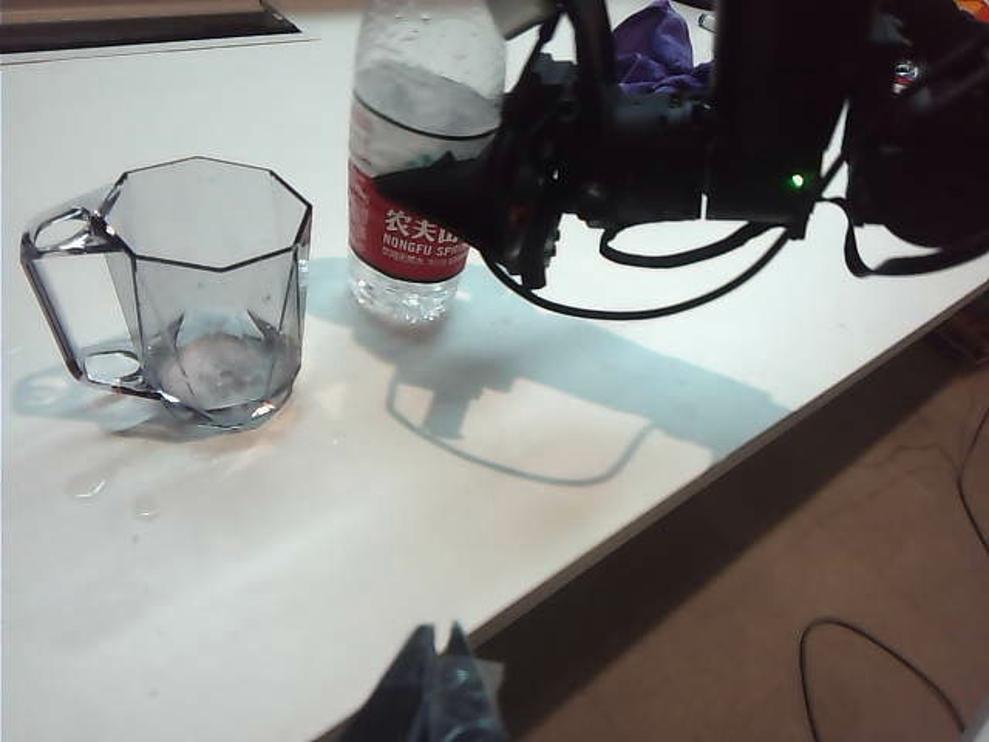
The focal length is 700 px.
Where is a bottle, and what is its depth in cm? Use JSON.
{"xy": [430, 54], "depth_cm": 29.7}
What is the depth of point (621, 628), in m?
1.078
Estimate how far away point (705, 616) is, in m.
1.123
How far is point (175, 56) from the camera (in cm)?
59.1
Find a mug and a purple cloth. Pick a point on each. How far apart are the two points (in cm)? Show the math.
Mug: at (201, 238), depth ≈ 32.6 cm
Purple cloth: at (654, 54), depth ≈ 77.5 cm
Offset across the image ≈ 41.8 cm
Depth offset = 77.5 − 32.6 = 44.9 cm
Straight-line distance = √(offset across the image² + depth offset²) = √(41.8² + 44.9²) = 61.3 cm
